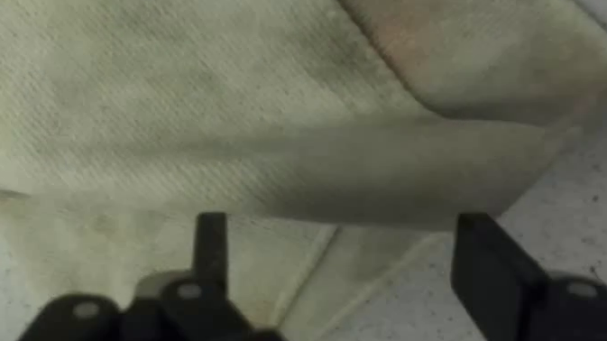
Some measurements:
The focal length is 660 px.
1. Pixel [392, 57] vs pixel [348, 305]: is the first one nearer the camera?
Yes.
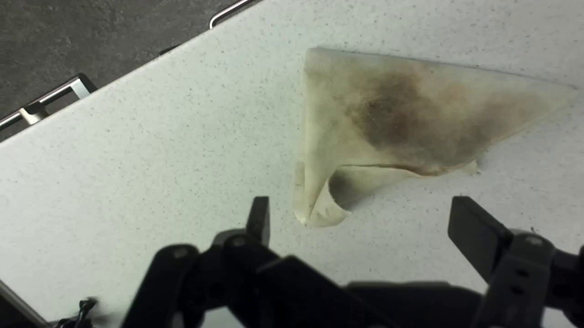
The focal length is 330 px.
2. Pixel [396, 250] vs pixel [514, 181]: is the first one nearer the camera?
No.
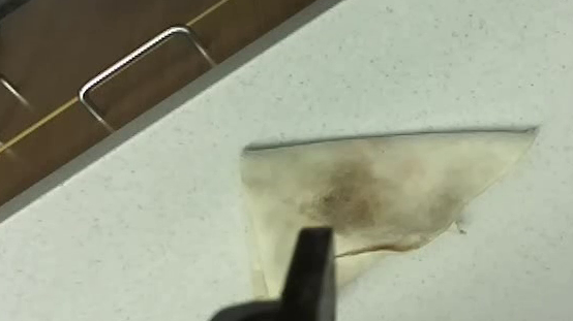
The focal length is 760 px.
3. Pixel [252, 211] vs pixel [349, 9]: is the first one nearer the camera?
No.
